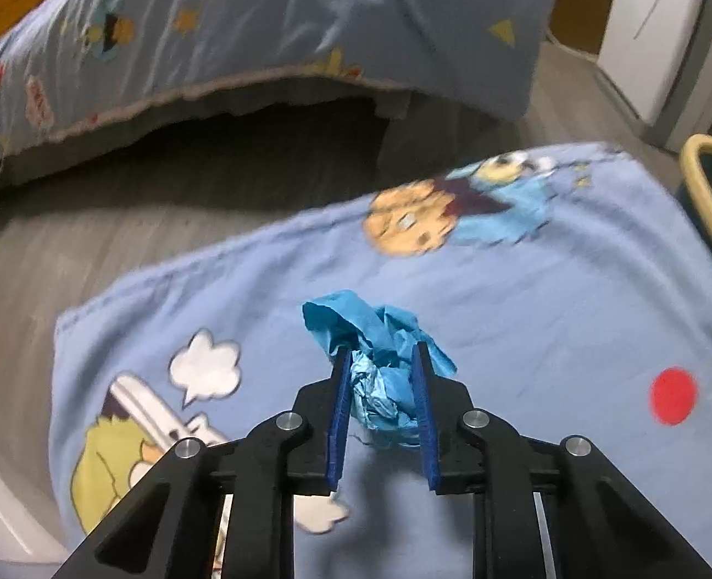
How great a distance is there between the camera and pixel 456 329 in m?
0.168

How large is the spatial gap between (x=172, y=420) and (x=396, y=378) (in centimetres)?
13.1

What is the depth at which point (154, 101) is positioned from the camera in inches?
16.39

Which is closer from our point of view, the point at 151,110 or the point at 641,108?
the point at 151,110

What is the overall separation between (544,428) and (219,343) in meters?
0.175

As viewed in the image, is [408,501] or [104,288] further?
[104,288]

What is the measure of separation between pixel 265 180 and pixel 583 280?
537mm

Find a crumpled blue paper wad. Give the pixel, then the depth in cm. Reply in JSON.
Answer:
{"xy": [379, 345], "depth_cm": 11.6}

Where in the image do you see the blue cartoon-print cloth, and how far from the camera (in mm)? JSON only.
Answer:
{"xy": [549, 306], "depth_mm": 166}

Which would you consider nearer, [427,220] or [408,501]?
[408,501]

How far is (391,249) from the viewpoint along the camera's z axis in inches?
7.63

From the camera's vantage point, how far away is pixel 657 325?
145mm

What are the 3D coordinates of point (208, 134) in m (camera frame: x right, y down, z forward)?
(-0.348, -0.350, 0.671)

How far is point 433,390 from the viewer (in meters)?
0.086

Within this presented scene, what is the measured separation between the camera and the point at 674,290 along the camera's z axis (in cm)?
14.9

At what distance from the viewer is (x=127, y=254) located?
0.528 metres

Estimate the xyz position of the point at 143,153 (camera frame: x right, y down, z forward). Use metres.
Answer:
(-0.548, -0.332, 0.682)

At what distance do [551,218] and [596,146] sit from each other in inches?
4.64

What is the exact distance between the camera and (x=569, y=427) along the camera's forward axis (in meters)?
0.135
